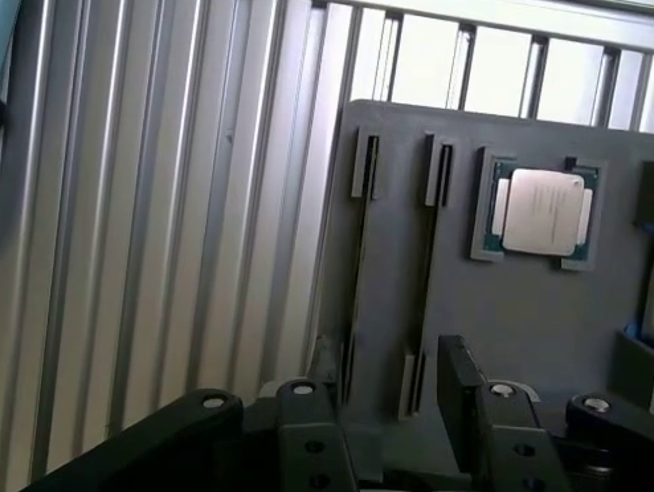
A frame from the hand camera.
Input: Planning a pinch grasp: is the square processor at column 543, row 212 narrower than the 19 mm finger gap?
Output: No
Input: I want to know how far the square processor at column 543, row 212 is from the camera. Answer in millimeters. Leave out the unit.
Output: 263
